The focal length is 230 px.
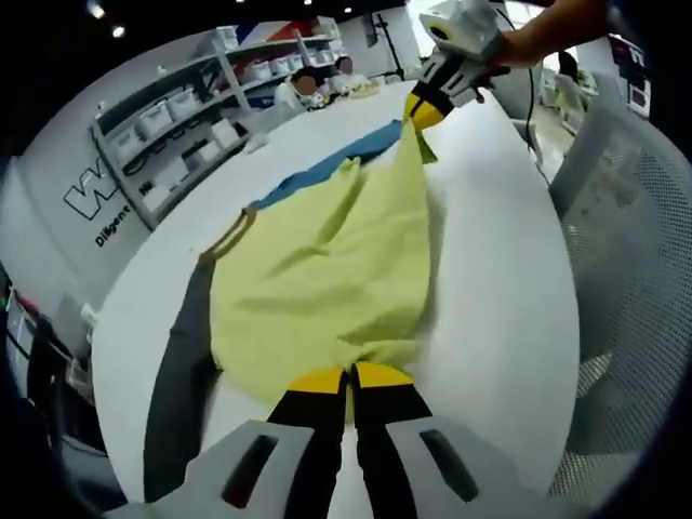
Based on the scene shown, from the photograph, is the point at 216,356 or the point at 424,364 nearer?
the point at 424,364

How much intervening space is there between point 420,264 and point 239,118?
10.828ft

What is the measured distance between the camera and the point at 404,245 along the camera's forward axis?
205mm

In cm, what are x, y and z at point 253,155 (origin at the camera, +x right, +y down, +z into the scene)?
(-39.4, -42.1, 80.9)

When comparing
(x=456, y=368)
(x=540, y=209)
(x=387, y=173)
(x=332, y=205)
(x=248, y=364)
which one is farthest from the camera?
(x=387, y=173)

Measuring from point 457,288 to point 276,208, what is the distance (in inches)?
11.84

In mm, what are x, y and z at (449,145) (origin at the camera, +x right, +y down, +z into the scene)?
(180, -207, 355)

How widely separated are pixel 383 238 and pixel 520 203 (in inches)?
6.96

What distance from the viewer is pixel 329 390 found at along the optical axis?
83mm

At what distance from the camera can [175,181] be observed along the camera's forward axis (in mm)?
1678

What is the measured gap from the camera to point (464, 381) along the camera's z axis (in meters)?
0.13

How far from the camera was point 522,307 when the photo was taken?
0.466 ft

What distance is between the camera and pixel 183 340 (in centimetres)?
22.1

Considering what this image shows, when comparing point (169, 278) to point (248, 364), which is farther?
point (169, 278)

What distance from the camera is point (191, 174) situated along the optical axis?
65.90 inches

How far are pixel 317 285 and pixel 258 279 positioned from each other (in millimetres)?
87

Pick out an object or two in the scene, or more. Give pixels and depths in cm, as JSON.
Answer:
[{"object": "yellow shirt", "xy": [335, 270], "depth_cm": 21.7}]

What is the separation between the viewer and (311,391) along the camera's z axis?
0.08m
